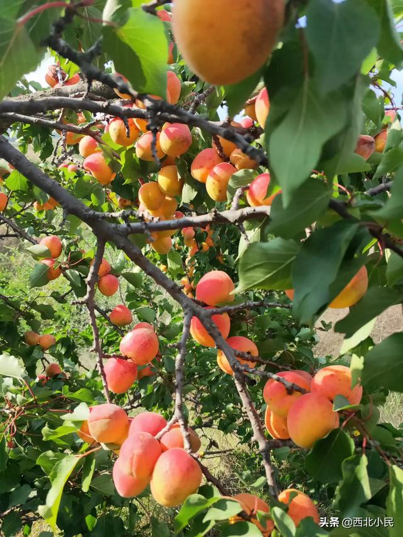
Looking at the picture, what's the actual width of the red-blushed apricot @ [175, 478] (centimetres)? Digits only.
4.8
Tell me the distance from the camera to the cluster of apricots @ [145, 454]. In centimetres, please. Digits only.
52.7
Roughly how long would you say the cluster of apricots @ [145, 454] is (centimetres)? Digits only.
11.3
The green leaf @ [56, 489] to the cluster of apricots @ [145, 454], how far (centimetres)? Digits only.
9.8
